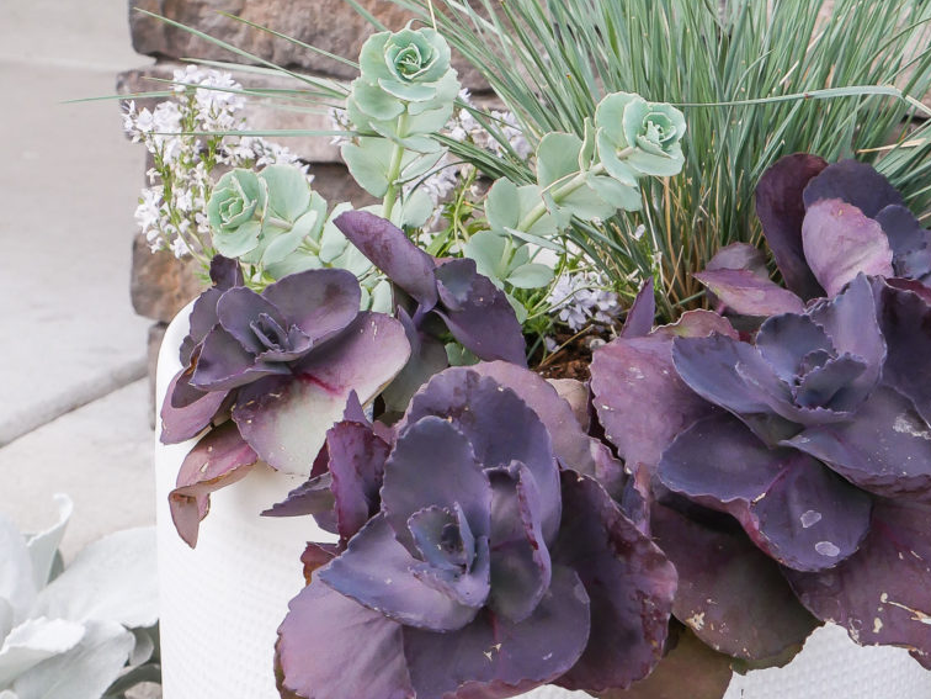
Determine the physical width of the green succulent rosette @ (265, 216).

Approximately 5.1 centimetres.

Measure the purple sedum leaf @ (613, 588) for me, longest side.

Approximately 7.9 centimetres.

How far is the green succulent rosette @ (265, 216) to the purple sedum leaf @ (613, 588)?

Approximately 25.2 centimetres.

